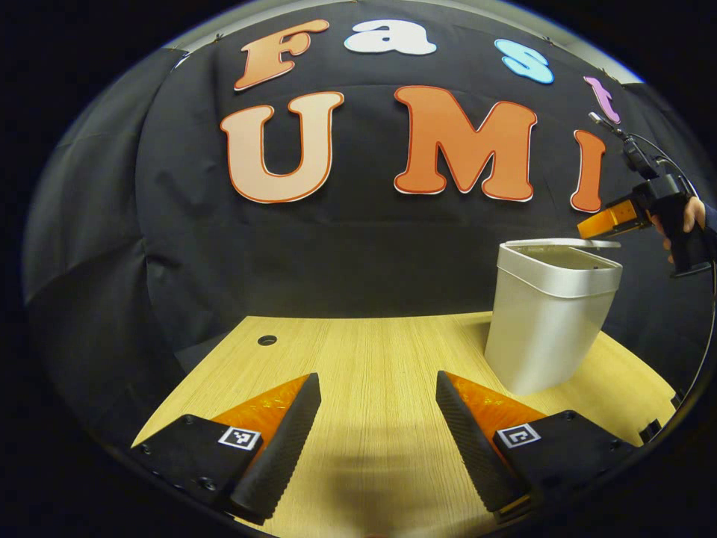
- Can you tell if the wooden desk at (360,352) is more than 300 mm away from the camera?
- yes
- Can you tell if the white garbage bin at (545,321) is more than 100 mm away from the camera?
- yes
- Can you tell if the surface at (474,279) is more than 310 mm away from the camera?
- yes
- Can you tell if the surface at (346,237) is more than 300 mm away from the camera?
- yes
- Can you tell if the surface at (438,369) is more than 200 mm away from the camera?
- yes
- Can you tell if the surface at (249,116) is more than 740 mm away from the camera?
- no
